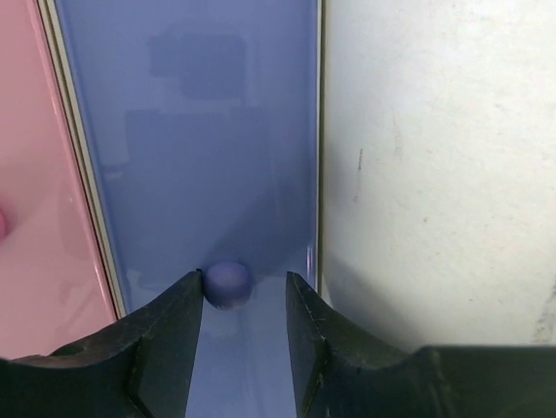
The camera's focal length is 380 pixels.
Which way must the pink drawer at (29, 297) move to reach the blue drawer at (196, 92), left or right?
Right

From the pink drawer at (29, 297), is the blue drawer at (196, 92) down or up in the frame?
Up

